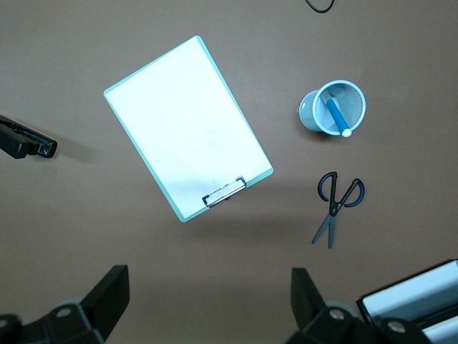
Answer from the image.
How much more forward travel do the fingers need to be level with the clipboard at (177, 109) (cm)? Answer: about 40.6cm
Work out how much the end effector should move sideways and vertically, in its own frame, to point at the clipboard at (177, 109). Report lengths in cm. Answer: left: 9.2cm and up: 14.1cm
